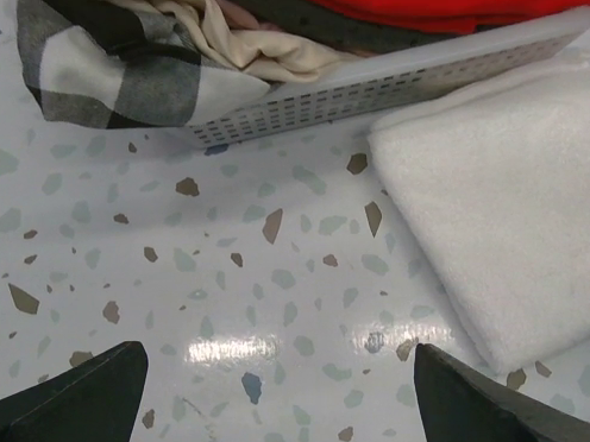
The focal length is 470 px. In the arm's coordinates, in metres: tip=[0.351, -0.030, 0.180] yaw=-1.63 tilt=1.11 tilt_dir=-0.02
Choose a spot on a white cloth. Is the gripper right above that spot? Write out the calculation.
White cloth: pixel (535, 200)
Spot straight below the gripper: (310, 377)
Gap right in the image ≈ 0.153 m
Gap up in the image ≈ 0.111 m
Image right, in the arm's axes = (cos(yaw), sin(yaw)) = (cos(-1.63), sin(-1.63)) = (-0.059, -0.998)
Image up, in the arm's axes = (-sin(yaw), cos(yaw)) = (0.998, -0.059)
Move = gap right × image right + gap up × image up = 0.153 × (-0.059, -0.998) + 0.111 × (0.998, -0.059) = (0.102, -0.159) m
Target = tip + move = (0.351, -0.030) + (0.102, -0.159) = (0.453, -0.189) m
Distance to move = √(0.102² + (-0.159)²) = 0.189 m
Lined up (within 0.02 m)? 0.189 ≥ 0.02, so no
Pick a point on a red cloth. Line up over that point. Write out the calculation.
Red cloth: pixel (447, 10)
Spot straight below the gripper: (310, 377)
Gap right in the image ≈ 0.078 m
Gap up in the image ≈ 0.172 m
Image right, in the arm's axes = (cos(yaw), sin(yaw)) = (cos(-1.63), sin(-1.63)) = (-0.059, -0.998)
Image up, in the arm's axes = (-sin(yaw), cos(yaw)) = (0.998, -0.059)
Move = gap right × image right + gap up × image up = 0.078 × (-0.059, -0.998) + 0.172 × (0.998, -0.059) = (0.167, -0.088) m
Target = tip + move = (0.351, -0.030) + (0.167, -0.088) = (0.518, -0.118) m
Distance to move = √(0.167² + (-0.088)²) = 0.189 m
Lined up before moving (within 0.02 m)? 0.189 ≥ 0.02, so no
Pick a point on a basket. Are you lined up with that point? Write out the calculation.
Basket: pixel (382, 93)
Spot straight below the gripper: (310, 377)
Gap right in the image ≈ 0.053 m
Gap up in the image ≈ 0.184 m
Image right, in the arm's axes = (cos(yaw), sin(yaw)) = (cos(-1.63), sin(-1.63)) = (-0.059, -0.998)
Image up, in the arm's axes = (-sin(yaw), cos(yaw)) = (0.998, -0.059)
Move = gap right × image right + gap up × image up = 0.053 × (-0.059, -0.998) + 0.184 × (0.998, -0.059) = (0.181, -0.064) m
Target = tip + move = (0.351, -0.030) + (0.181, -0.064) = (0.532, -0.094) m
Distance to move = √(0.181² + (-0.064)²) = 0.192 m
Lined up (within 0.02 m)? 0.192 ≥ 0.02, so no
